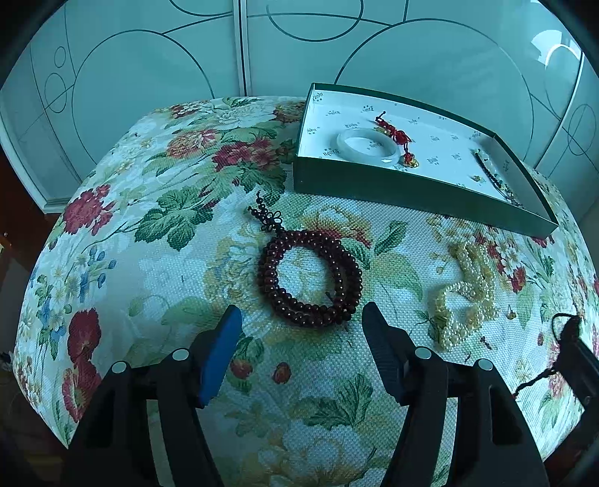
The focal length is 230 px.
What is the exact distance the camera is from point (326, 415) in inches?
3.93

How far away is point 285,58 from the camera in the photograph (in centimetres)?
28.9

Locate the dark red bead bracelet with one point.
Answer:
(309, 277)

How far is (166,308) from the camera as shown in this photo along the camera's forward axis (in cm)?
12.8

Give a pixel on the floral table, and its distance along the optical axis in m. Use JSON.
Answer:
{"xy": [157, 232], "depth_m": 0.160}

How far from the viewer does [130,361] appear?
0.105 m

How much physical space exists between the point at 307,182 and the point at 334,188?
0.022m

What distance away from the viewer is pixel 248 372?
0.111m

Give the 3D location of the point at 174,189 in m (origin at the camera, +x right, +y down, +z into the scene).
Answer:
(-0.121, -0.058, 0.187)

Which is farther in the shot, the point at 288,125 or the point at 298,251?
the point at 288,125

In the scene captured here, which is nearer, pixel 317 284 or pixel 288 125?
pixel 317 284

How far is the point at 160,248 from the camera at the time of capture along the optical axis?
6.00 inches

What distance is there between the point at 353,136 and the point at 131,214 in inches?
9.84

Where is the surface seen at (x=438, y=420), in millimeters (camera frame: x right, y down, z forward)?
(38, 48, 42)

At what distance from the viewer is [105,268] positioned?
5.55 inches

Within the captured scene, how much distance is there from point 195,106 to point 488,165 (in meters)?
0.470

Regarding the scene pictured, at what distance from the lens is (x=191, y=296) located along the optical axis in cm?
13.4

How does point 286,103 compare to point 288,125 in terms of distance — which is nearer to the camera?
point 288,125

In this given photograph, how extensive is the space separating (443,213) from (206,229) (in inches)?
7.92
